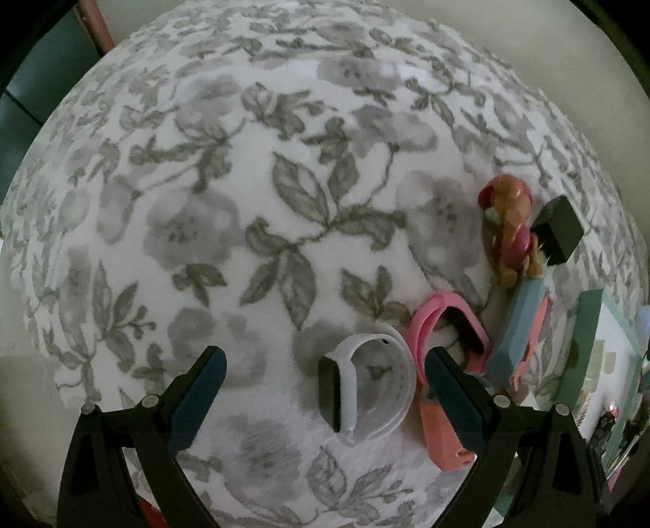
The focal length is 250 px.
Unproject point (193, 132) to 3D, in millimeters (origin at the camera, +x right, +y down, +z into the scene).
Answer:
(-99, -111, 145)

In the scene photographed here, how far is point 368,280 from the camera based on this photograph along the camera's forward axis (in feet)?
0.445

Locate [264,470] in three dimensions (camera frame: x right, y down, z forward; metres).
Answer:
(-0.036, 0.116, 0.116)

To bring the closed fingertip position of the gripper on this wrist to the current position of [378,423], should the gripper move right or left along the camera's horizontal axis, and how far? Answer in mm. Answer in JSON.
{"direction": "right", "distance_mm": 28}

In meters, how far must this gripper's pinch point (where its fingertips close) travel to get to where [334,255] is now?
0.048

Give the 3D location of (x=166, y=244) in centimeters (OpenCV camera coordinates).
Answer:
(-9.9, -2.2, 13.3)

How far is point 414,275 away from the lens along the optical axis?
5.40 inches

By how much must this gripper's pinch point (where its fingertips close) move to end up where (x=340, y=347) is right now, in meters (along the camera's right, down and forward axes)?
(0.008, -0.001, -0.011)

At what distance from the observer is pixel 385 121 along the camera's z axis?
0.152m

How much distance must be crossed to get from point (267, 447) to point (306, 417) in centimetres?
3.3

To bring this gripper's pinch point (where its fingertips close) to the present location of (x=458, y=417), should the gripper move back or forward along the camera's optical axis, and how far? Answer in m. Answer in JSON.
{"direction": "back", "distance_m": 0.057}

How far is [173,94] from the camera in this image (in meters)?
0.152

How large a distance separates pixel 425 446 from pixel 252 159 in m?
0.215

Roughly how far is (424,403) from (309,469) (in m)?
0.079

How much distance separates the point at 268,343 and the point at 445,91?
0.256 meters

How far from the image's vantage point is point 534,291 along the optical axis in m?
0.105

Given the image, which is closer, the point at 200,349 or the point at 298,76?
the point at 200,349

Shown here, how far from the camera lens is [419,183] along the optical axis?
0.146 meters

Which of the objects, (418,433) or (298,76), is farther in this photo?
(298,76)

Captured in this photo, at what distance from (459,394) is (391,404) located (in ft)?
0.171

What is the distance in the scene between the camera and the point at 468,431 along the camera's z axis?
0.065m

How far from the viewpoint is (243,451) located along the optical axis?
118 mm

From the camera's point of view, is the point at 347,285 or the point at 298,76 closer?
the point at 347,285

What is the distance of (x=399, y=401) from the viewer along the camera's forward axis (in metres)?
0.116

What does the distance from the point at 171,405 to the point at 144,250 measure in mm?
113
